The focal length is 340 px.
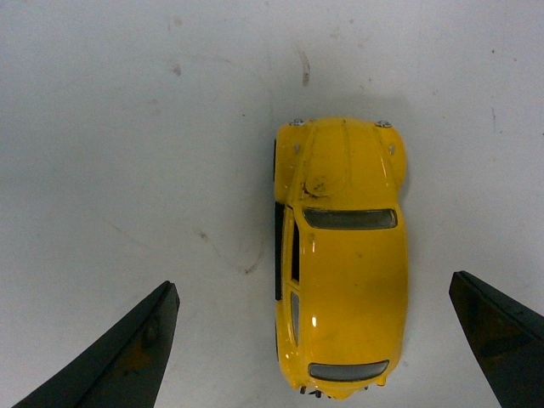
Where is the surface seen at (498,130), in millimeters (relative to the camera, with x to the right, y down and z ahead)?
(100, -34, 148)

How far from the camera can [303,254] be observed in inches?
3.93

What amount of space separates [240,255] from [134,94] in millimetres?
73

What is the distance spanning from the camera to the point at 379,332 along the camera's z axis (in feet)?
0.335

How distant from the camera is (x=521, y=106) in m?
0.149

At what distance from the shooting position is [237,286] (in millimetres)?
133

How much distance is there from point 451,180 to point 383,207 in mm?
58

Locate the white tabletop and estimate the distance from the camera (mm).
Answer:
[127, 127], 128 mm

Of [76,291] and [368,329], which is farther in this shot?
[76,291]

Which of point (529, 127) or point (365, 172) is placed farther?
point (529, 127)

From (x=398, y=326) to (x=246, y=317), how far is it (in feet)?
0.193

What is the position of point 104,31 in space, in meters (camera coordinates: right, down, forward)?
(-0.063, -0.067, 0.126)

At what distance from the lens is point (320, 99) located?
137mm

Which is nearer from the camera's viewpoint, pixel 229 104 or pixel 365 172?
pixel 365 172

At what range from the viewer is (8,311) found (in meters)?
0.126

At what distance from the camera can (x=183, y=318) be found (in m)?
0.133

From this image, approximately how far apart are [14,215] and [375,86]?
0.494 ft

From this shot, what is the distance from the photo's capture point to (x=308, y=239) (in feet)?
0.327
